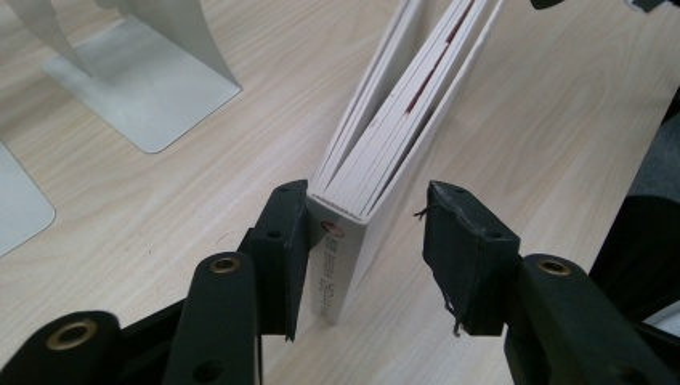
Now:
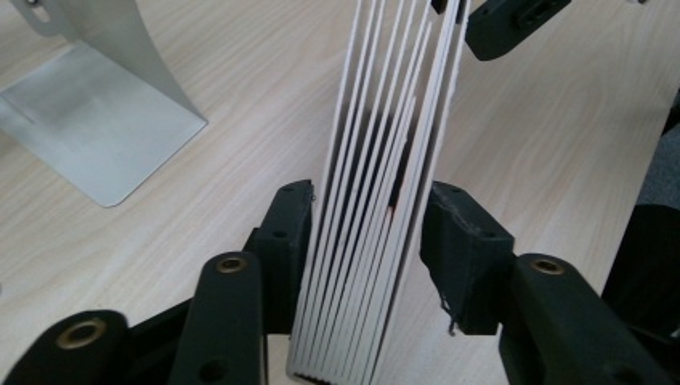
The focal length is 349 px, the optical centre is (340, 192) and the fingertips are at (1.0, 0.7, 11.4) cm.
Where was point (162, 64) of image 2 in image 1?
[209, 35]
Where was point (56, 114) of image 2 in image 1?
[108, 74]
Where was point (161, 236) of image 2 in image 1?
[196, 180]
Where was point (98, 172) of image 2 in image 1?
[143, 124]
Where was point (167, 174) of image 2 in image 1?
[204, 129]
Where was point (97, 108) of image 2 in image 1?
[143, 72]
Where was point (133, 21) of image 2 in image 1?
out of view
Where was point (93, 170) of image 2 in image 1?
[139, 123]
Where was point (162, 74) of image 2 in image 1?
[207, 45]
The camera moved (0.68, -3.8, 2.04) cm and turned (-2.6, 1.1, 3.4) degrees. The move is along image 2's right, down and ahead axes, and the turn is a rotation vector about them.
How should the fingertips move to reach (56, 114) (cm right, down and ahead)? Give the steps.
Match in image 1: (108, 74)
Lens distortion: small
Without the rotation = (108, 74) rotated by (2.6, -1.1, -3.4) degrees = (87, 69)
Disparity in y = 69 - 114 = -45 px
Pixels from centre = 69 - 192 = -123 px
Depth = (focal length · move down - pixels from centre · move ahead) / disparity = (349 · (-3.8) - (-123) · 2.04) / (-45) = (-1326.2 - (-250.92)) / (-45) = -1075.28 / (-45) = 23.9 cm
Right of the camera ≈ -19.6 cm
Down from the camera ≈ -5.4 cm
From the fingertips = (right, down, depth) - fingertips = (-19.6, -5.4, 23.9) - (1.0, 0.7, 11.4) = (-20.6, -6.1, 12.5) cm
Between the fingers? no
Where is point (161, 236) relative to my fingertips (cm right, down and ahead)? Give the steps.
Match in image 1: (196, 180)
Lens distortion: small
Without the rotation = (196, 180) rotated by (2.6, -1.1, -3.4) degrees = (187, 173)
Disparity in y = 173 - 236 = -63 px
Pixels from centre = 173 - 192 = -19 px
Depth = (focal length · move down - pixels from centre · move ahead) / disparity = (349 · (-3.8) - (-19) · 2.04) / (-63) = (-1326.2 - (-38.76)) / (-63) = -1287.44 / (-63) = 20.4 cm
Right of the camera = (x - centre x) · depth / focal length = (161 - 340) · 20.4 / 349 = -10.5 cm
Down from the camera = (y - centre y) · depth / focal length = (236 - 192) · 20.4 / 349 = 2.6 cm
From the fingertips = (right, down, depth) - fingertips = (-10.5, 2.6, 20.4) - (1.0, 0.7, 11.4) = (-11.5, 1.9, 9.0) cm
Between the fingers? no
